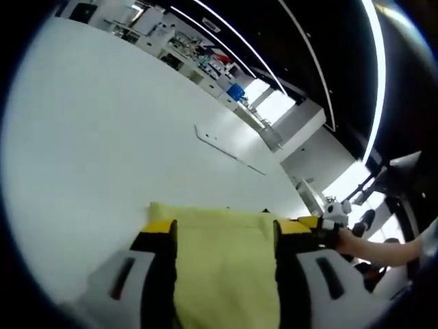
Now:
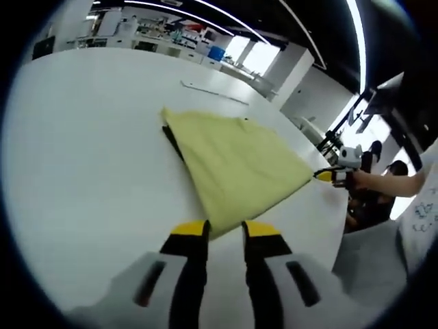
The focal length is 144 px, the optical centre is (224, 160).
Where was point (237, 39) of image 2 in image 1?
[257, 82]
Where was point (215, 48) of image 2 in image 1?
[236, 86]
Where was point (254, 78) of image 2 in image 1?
[264, 127]
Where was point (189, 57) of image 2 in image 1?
[209, 88]
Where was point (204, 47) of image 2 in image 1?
[226, 82]
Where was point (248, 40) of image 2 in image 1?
[267, 86]
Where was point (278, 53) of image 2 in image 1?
[292, 106]
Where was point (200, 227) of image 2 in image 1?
on the gripper
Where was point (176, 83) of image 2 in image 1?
[190, 131]
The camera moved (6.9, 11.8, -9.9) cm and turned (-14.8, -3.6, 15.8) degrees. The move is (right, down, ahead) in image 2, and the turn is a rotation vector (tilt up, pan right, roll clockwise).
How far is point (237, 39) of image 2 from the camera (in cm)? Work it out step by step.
In image 1: (257, 82)
Lens distortion: too large to triangulate
Estimated depth ≈ 501.5 cm
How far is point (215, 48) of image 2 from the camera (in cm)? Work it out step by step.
In image 1: (236, 86)
Lens distortion: too large to triangulate
Estimated depth ≈ 205.3 cm
